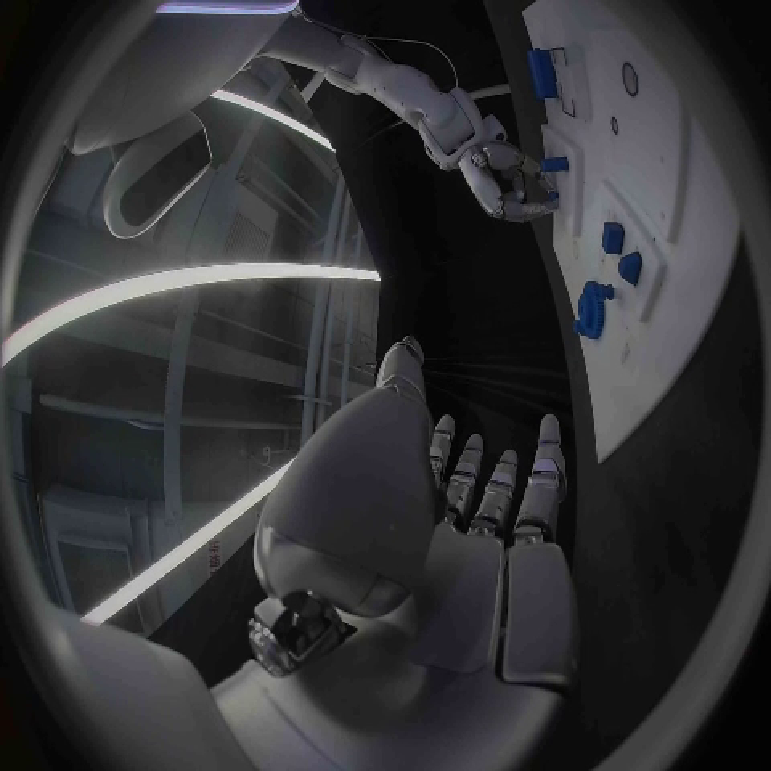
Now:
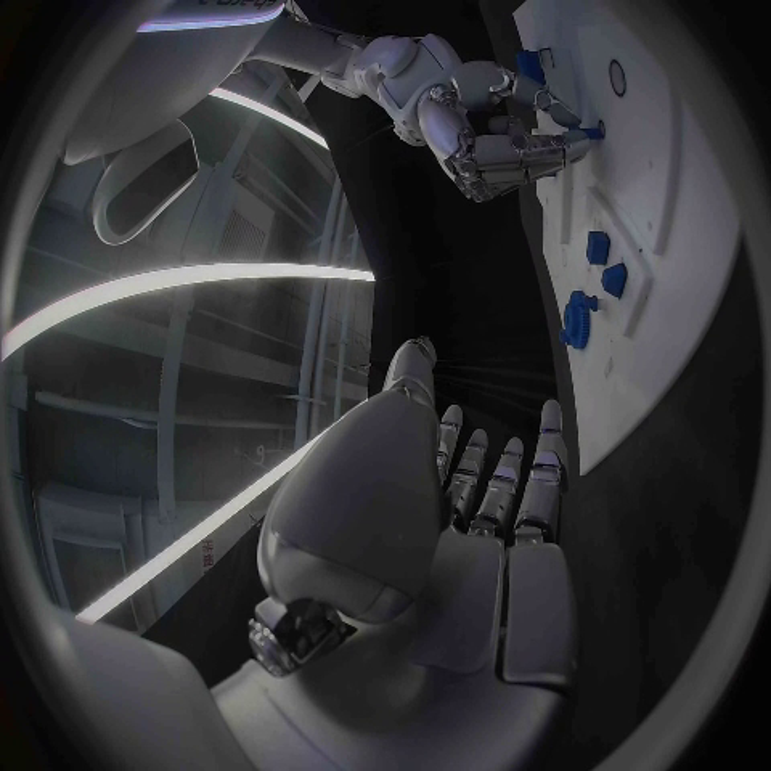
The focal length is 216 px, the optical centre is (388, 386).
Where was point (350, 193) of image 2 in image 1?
[355, 194]
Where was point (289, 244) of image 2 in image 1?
[293, 245]
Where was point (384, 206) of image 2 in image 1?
[389, 205]
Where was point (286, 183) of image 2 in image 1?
[289, 185]
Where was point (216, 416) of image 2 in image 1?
[221, 418]
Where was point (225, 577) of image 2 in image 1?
[233, 578]
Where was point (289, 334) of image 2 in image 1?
[294, 335]
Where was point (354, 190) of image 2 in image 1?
[358, 189]
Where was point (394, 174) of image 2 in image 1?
[398, 173]
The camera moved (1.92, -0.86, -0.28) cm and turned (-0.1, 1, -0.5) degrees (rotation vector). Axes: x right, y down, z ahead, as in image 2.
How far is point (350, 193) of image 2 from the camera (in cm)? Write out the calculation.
Match in image 1: (355, 194)
Lens distortion: too large to triangulate
Depth ~ 133.1 cm
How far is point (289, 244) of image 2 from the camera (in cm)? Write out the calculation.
Match in image 1: (293, 245)
Lens distortion: too large to triangulate
Depth ~ 226.9 cm
